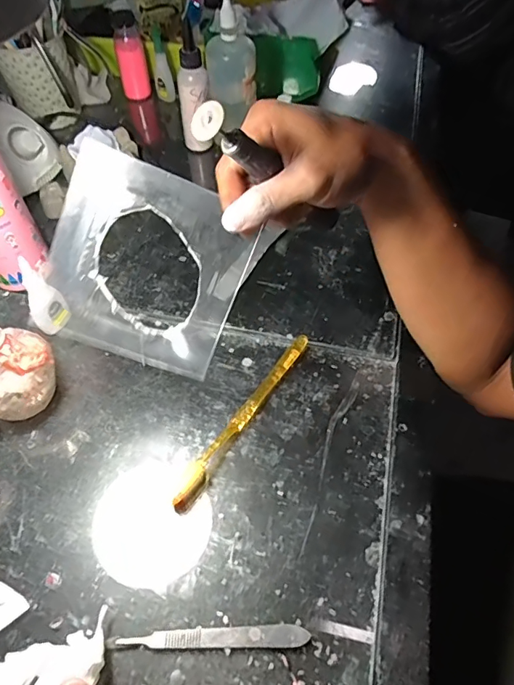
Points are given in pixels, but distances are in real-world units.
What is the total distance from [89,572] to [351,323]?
30.5 centimetres

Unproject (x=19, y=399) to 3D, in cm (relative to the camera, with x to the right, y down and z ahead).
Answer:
(-18.4, 4.4, 36.4)

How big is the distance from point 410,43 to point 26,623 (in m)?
0.970

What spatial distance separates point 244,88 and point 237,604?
1.816 feet

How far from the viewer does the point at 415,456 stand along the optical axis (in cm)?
38.0

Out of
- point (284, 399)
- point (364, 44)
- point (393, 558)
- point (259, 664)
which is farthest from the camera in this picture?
point (364, 44)

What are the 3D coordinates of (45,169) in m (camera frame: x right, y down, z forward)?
(-0.260, -0.213, 0.578)

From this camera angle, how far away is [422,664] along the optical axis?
296 mm

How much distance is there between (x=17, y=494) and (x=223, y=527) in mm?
165

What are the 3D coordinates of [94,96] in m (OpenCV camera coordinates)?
(-0.240, -0.364, 0.693)

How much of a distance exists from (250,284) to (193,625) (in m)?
0.309

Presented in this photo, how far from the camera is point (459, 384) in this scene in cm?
41.7

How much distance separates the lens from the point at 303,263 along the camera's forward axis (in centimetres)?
51.0

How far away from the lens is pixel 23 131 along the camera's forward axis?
553 mm

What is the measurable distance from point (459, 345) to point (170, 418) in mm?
249

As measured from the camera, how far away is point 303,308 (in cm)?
46.9

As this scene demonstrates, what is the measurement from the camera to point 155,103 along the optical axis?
0.731 meters

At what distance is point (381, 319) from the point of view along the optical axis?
0.460m

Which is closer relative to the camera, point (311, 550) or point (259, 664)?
point (259, 664)

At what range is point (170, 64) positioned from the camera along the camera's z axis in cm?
68.2

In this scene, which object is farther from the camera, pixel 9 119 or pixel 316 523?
pixel 9 119

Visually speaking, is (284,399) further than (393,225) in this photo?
Yes

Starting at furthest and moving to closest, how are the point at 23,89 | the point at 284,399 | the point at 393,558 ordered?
1. the point at 23,89
2. the point at 284,399
3. the point at 393,558
